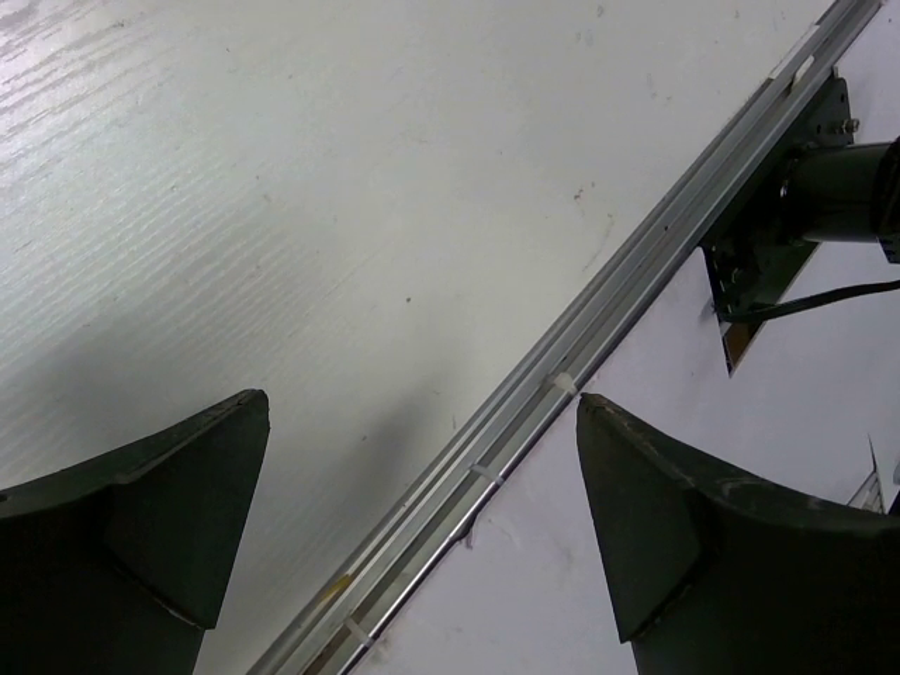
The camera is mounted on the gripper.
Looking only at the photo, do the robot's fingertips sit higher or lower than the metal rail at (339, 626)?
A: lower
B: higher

B: higher

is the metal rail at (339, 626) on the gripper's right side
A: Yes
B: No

B: No

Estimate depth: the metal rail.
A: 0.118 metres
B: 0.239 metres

B: 0.239 metres

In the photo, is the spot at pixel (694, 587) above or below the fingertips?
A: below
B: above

A: below

